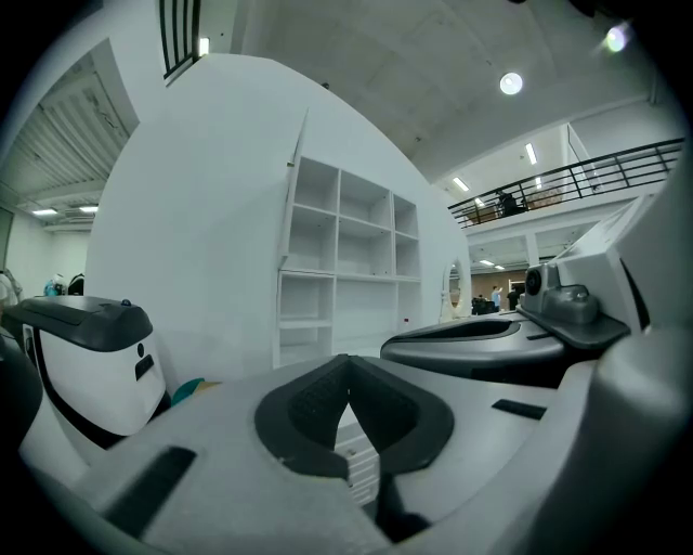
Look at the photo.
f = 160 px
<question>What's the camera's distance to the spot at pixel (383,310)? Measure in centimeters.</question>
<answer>126.6 cm, roughly.</answer>
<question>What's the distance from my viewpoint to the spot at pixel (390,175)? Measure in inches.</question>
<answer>Depth: 57.0 in.</answer>
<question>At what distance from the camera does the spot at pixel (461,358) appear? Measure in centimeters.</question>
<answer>6.1 cm.</answer>
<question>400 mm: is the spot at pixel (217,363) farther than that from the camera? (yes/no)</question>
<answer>Yes.</answer>
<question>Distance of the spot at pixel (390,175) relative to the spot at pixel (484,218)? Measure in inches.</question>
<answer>I'd say 154.3 in.</answer>
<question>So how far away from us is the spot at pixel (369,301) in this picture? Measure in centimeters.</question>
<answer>Depth: 119.7 cm.</answer>
